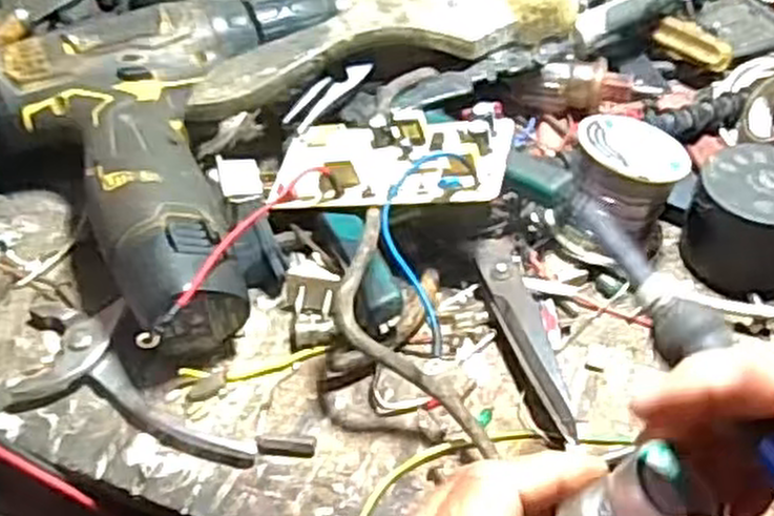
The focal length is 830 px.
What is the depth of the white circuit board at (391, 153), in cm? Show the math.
Edges: (280, 165), (508, 159)
Real size ≈ 10.6 cm
Size in the image = sqrt((508 - 280)^2 + (165 - 159)^2) = 228 px
Depth = focal length * real size / size in the image = 830 * 10.6 / 228 = 38.6 cm
